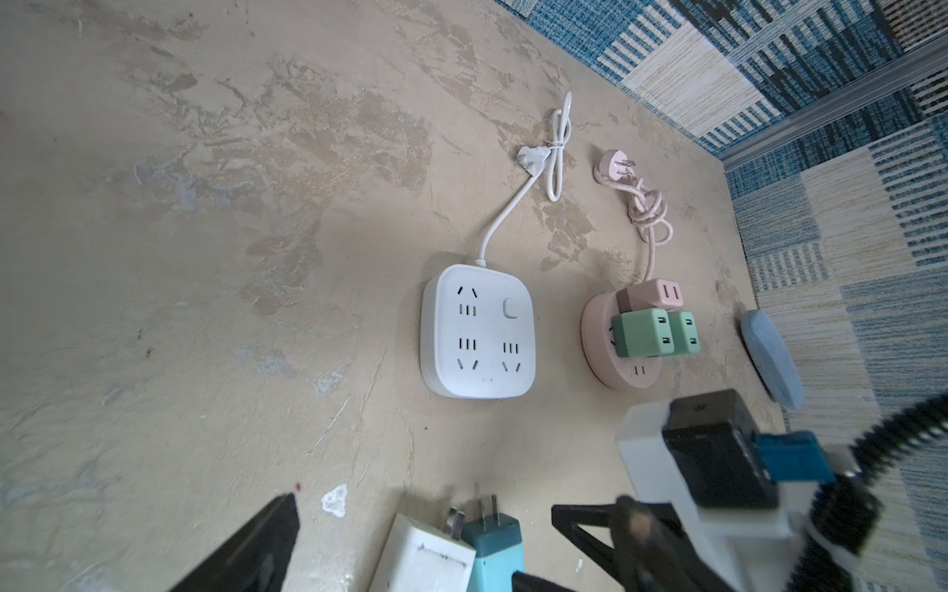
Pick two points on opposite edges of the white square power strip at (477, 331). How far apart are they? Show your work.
Real size ≈ 9.8 cm
Edge pixels: (477, 267), (477, 398)
Apparent size = 398 − 267 = 131 px
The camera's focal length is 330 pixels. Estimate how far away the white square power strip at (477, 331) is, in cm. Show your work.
Distance from the camera = focal length × real size / apparent size = 330 × 9.8 / 131 = 24.7 cm
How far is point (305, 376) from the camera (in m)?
0.222
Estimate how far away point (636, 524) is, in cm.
8.7
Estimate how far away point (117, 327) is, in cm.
18.3
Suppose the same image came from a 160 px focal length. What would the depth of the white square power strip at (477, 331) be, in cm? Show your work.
Distance from the camera = focal length × real size / apparent size = 160 × 9.8 / 131 = 12.0 cm
